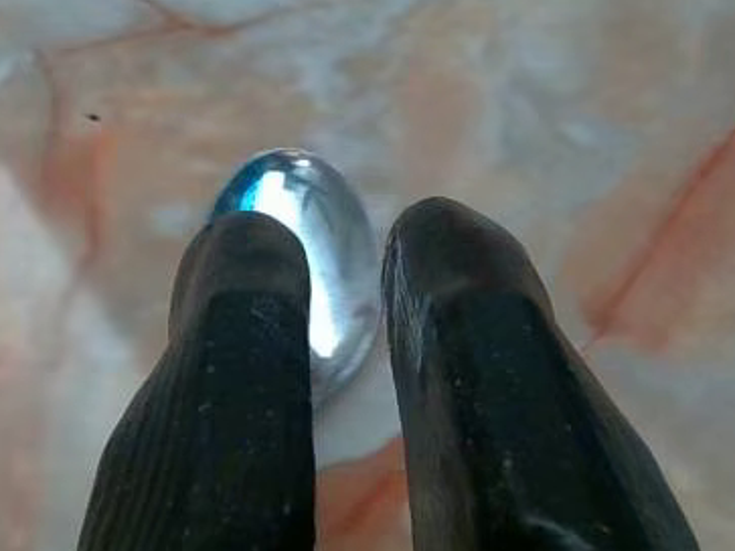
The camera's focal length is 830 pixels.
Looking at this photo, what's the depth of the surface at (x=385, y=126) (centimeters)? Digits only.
22

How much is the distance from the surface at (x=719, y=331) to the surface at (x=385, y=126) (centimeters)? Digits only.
10

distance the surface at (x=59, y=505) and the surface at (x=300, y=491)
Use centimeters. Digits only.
12

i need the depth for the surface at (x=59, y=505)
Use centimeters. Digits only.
16

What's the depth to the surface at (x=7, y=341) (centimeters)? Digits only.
18

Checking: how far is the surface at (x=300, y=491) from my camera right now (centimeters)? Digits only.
6

